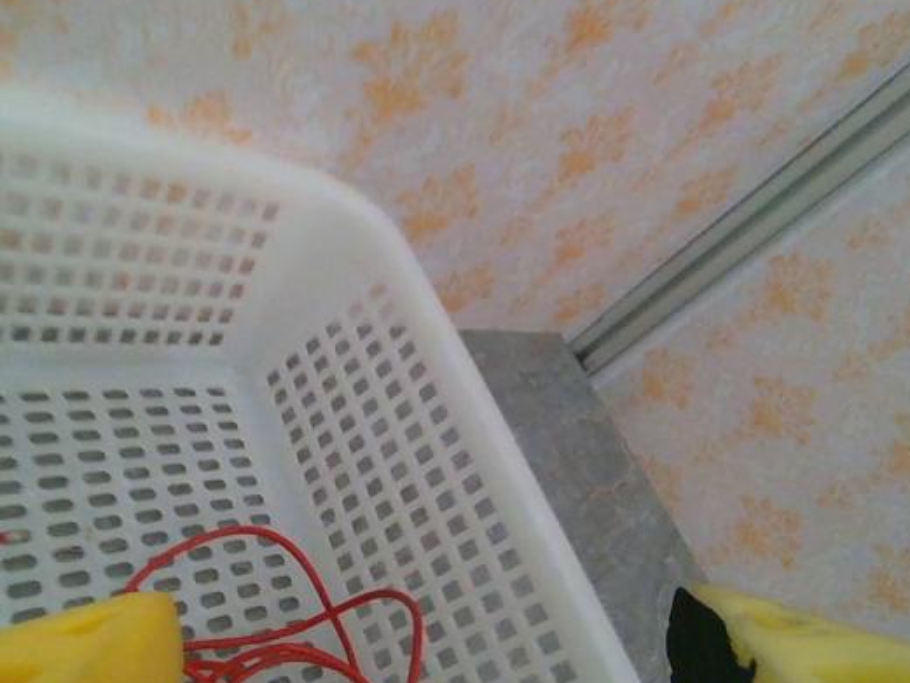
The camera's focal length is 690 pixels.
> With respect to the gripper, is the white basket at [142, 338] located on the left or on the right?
left
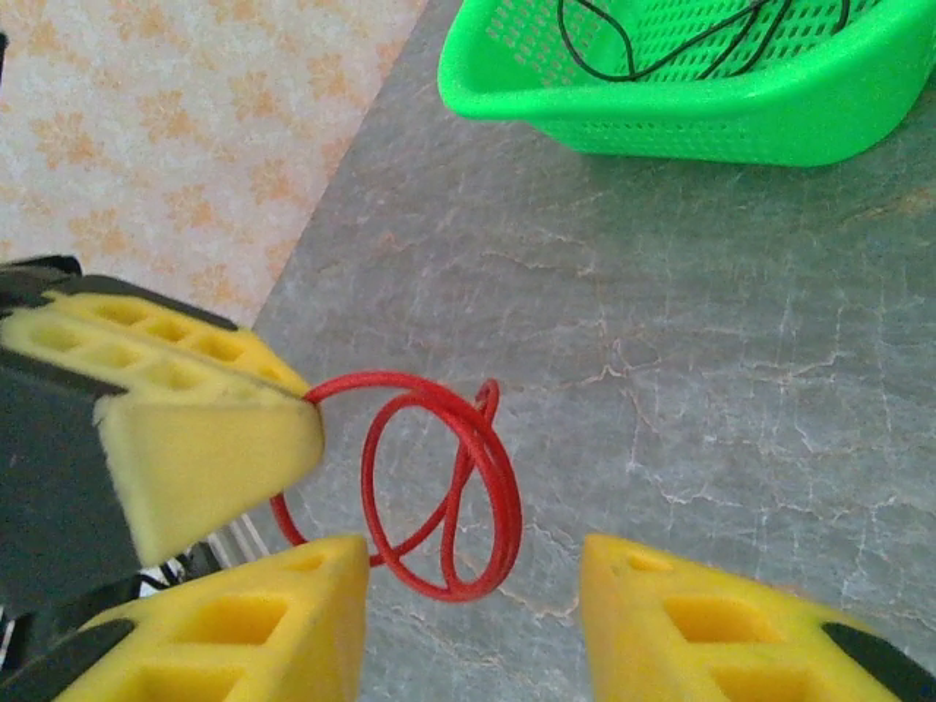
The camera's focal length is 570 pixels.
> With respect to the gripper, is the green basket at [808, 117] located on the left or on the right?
right
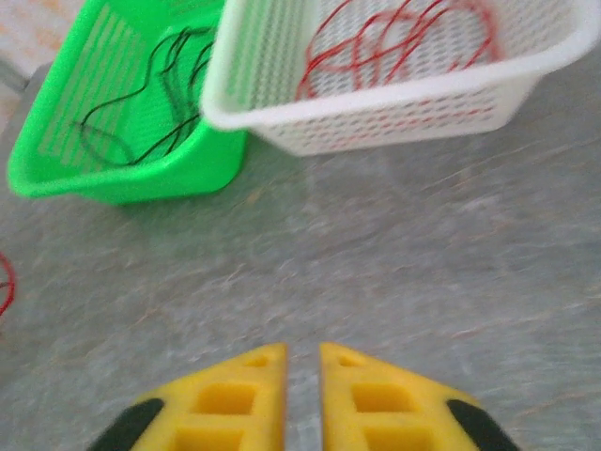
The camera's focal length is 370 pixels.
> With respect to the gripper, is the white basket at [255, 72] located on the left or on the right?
left
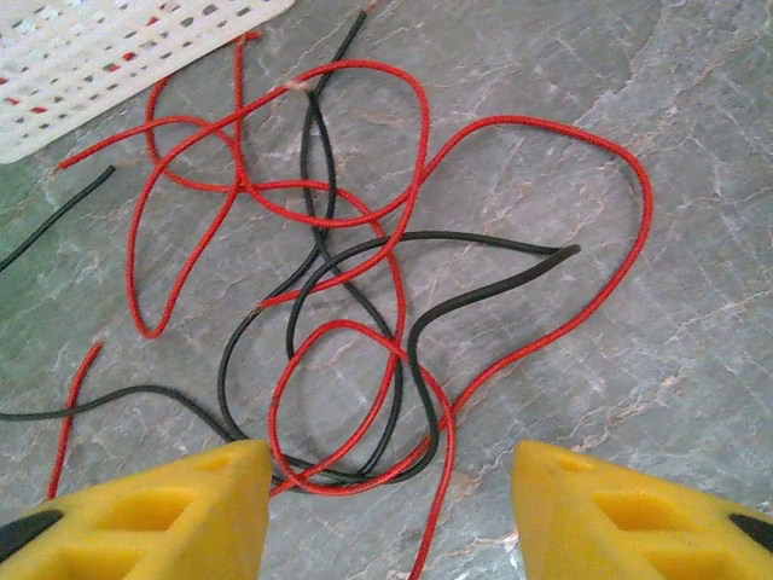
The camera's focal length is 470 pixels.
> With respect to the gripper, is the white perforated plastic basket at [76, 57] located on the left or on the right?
left
